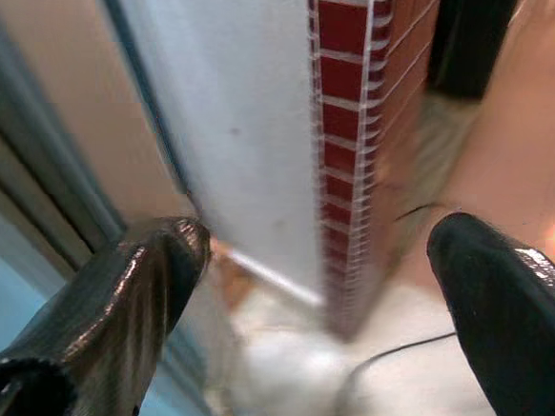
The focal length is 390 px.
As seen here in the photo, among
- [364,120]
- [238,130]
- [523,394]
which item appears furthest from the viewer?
[238,130]

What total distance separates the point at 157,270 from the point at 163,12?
0.543 metres

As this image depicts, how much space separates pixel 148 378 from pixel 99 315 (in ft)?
0.063

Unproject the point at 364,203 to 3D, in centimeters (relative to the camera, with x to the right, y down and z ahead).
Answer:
(10.8, -0.6, 47.5)

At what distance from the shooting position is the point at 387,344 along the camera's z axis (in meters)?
0.826

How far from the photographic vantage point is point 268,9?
1.341 feet

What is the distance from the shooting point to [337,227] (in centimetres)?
54.9

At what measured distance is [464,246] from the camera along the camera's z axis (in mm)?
84

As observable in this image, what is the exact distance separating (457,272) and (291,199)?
1.746ft

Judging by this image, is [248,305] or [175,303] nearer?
[175,303]

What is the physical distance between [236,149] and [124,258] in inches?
22.31

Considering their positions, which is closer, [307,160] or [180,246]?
[180,246]

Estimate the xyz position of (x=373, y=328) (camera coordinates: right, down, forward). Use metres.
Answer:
(0.212, 0.268, 0.850)

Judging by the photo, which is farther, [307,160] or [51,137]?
[307,160]

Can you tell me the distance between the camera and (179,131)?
2.313 feet

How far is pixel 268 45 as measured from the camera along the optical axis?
1.449ft

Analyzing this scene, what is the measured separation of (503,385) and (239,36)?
0.467 metres

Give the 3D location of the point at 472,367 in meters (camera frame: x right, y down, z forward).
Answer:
(0.042, 0.035, 0.083)

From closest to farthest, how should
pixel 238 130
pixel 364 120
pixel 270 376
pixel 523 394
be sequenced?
pixel 523 394, pixel 364 120, pixel 238 130, pixel 270 376

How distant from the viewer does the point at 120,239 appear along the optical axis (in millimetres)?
77

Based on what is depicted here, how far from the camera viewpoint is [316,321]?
0.851 meters

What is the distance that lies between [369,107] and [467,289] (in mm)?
324

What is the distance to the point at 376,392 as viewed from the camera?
0.777 meters
